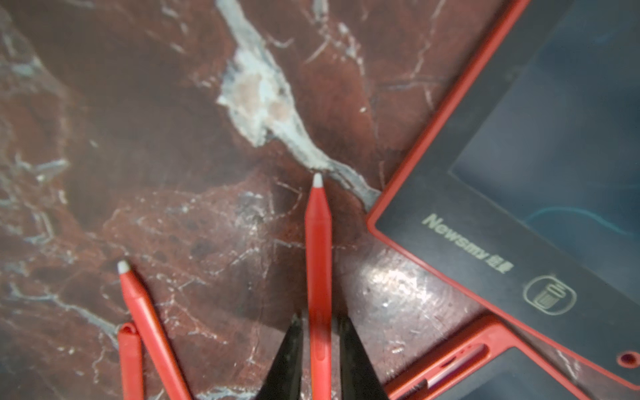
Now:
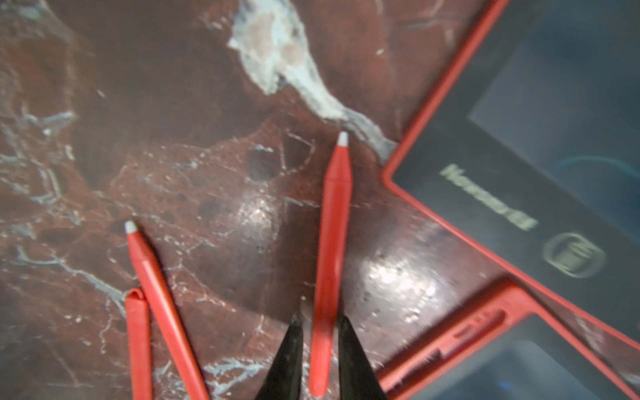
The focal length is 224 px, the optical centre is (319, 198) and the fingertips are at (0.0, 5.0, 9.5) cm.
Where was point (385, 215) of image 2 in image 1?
[371, 257]
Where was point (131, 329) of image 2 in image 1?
[124, 361]
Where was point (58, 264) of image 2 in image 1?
[51, 300]
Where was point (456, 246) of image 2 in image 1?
[439, 286]
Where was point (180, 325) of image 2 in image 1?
[173, 356]
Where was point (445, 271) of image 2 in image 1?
[430, 307]
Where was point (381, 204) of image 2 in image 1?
[367, 247]
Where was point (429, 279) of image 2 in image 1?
[414, 315]
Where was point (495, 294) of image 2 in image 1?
[478, 329]
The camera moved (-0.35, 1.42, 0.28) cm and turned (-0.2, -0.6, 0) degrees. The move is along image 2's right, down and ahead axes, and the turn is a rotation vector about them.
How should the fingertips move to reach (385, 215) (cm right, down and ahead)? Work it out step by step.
In image 1: (371, 257)
Lens distortion: small
Without the rotation = (371, 257) rotated by (0.2, 0.6, 0) degrees = (373, 256)
Disparity in y = 256 - 215 = 41 px
Pixels from centre = 256 - 198 = 58 px
Depth = (focal length · move down - pixels from centre · move ahead) / disparity = (224 · 1.42 - 58 · 0.28) / 41 = (318.08 - 16.24) / 41 = 301.84 / 41 = 7.4 cm
Right of the camera = (x - centre x) · depth / focal length = (385 - 319) · 7.4 / 224 = 2.2 cm
Down from the camera = (y - centre y) · depth / focal length = (215 - 198) · 7.4 / 224 = 0.6 cm
Offset = (right, down, depth) - fingertips = (2.2, 0.6, 7.4) - (0.0, 5.0, 9.5) = (2.2, -4.4, -2.1) cm
Between the fingers? no
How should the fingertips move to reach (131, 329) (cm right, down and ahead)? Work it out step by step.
In image 1: (124, 361)
Lens distortion: small, but non-square pixels can throw off triangulation
Depth by eye ≈ 9.9 cm
Right of the camera ≈ -8.4 cm
Down from the camera ≈ 5.4 cm
Offset = (right, down, depth) - fingertips = (-8.4, 5.4, 9.9) - (0.0, 5.0, 9.5) = (-8.4, 0.4, 0.4) cm
Between the fingers? no
